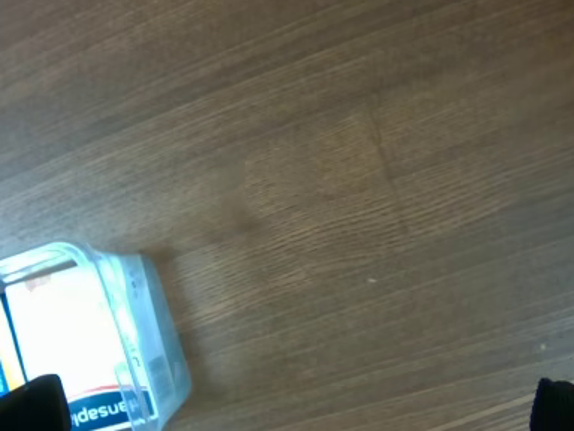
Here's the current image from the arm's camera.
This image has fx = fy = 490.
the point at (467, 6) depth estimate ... 324 mm.
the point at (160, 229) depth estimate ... 352 mm.
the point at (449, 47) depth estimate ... 325 mm.
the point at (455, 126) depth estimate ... 323 mm.
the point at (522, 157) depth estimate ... 315 mm.
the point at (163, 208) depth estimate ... 352 mm.
